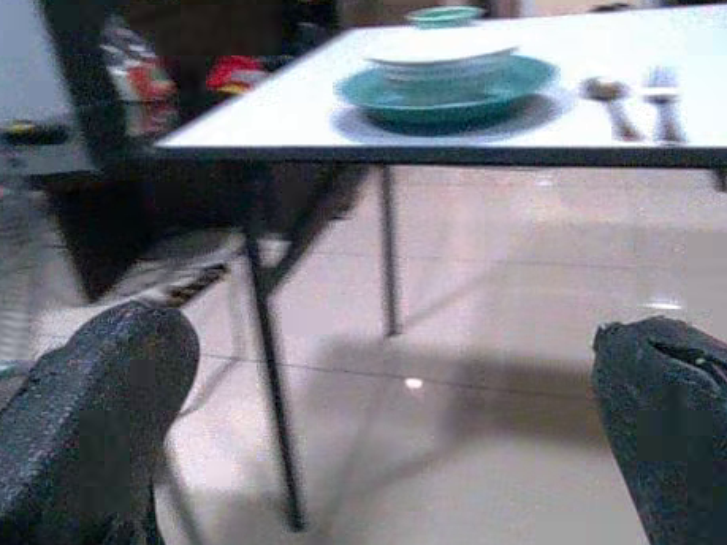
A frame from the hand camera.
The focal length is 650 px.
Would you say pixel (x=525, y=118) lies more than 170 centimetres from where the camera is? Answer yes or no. no
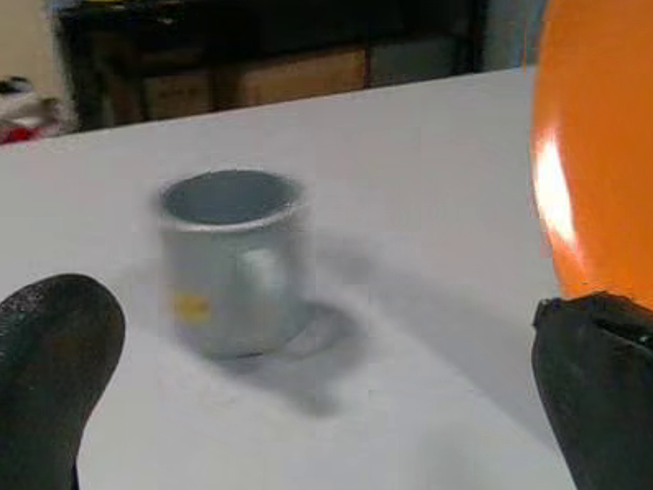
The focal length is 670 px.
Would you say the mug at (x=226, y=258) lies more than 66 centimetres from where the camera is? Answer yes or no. no
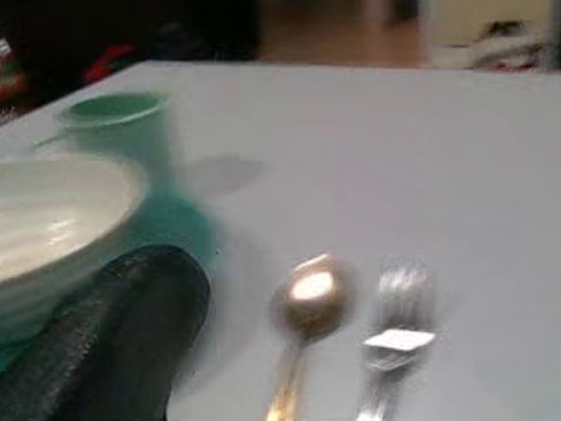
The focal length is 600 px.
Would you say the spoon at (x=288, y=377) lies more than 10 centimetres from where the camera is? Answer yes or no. yes
